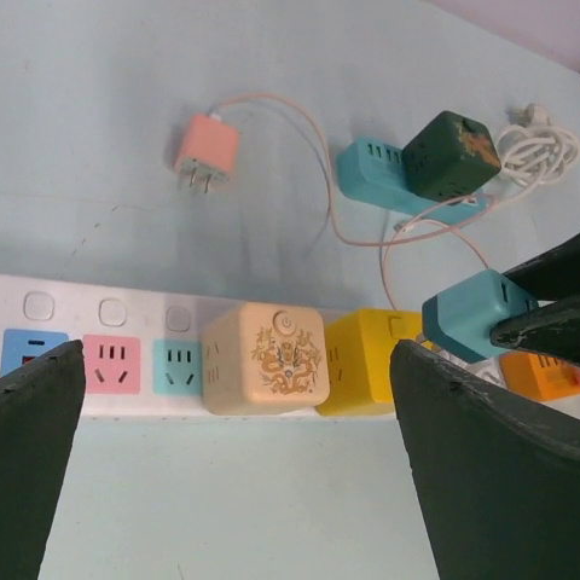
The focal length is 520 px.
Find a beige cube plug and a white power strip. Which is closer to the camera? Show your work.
Beige cube plug: at (265, 369), depth ~ 27.7 cm
White power strip: at (137, 326), depth ~ 31.6 cm
Depths: 27.7 < 31.6
Answer: beige cube plug
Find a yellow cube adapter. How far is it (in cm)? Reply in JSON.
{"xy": [364, 335], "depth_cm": 31.5}
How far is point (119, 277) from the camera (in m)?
0.35
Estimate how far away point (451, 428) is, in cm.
10.6
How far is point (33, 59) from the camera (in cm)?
38.4
